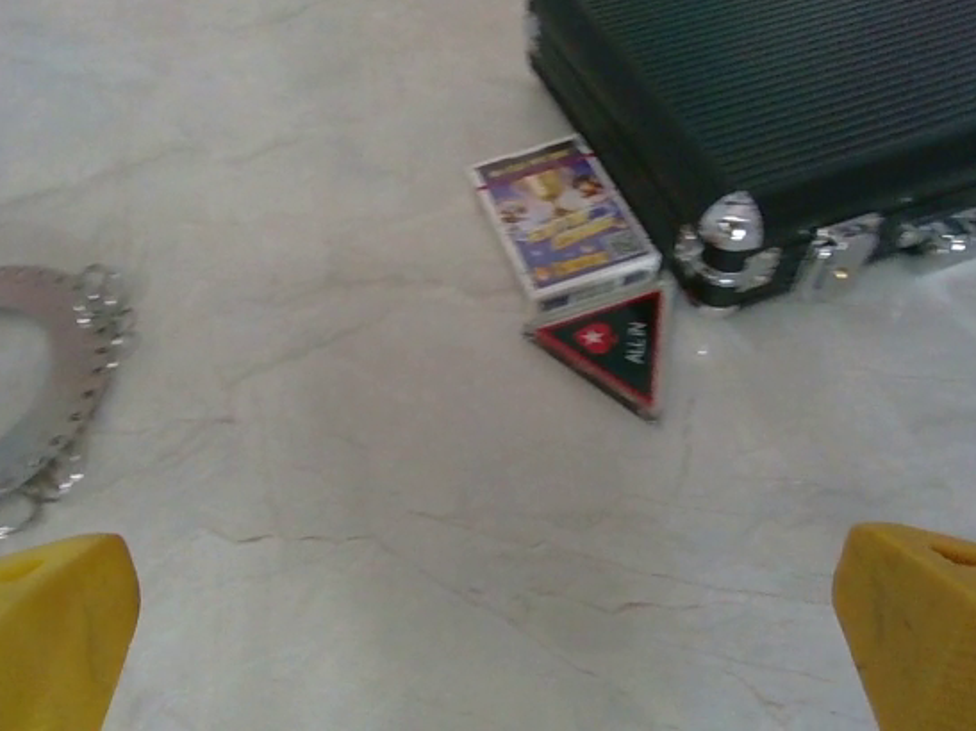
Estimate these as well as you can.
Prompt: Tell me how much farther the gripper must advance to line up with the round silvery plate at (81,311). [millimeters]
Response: 231 mm

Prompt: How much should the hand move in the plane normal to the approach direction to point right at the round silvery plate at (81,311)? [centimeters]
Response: left 19.1 cm; down 7.8 cm

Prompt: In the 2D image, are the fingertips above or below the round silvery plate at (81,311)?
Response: below

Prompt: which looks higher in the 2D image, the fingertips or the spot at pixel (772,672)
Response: the fingertips

